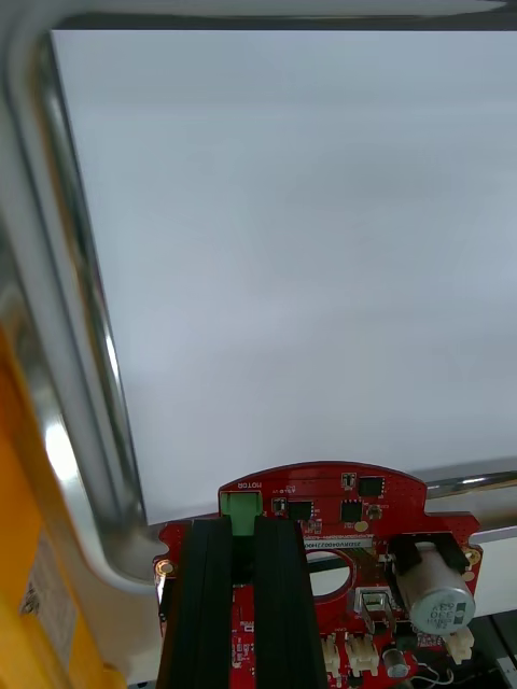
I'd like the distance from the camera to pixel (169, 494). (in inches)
Roughly 8.4 inches

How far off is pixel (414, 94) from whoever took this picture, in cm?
Roughly 14.1 centimeters

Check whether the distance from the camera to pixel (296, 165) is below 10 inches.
Yep

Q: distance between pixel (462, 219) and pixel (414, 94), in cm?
Roughly 5.2 centimeters

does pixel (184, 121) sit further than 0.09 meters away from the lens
Yep

